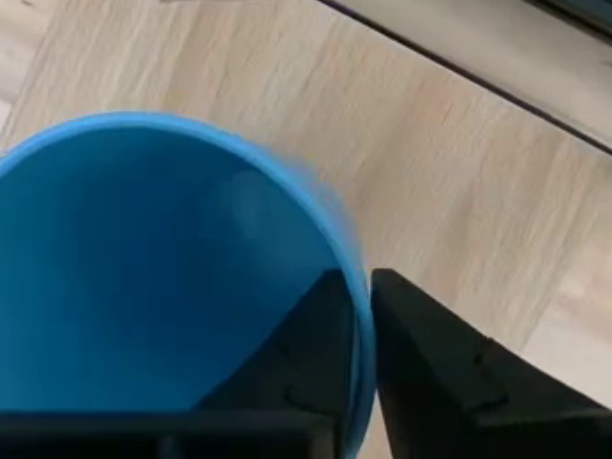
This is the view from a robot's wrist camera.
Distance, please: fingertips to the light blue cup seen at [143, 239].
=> Approximately 2.6 inches.
